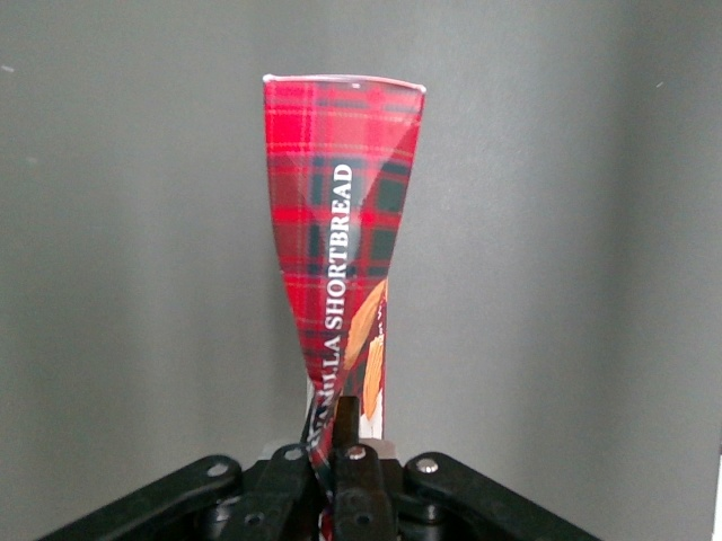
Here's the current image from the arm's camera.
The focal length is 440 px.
the carton seen at (339, 237) distance from lens (millimeters)	113
the point at (482, 388) distance from lens (millimeters)	432
the point at (543, 139) distance from lens (millimeters)	404
the point at (505, 152) distance from lens (millimeters)	406
the point at (252, 417) distance from lens (millimeters)	438
the point at (690, 383) distance from lens (millimeters)	429
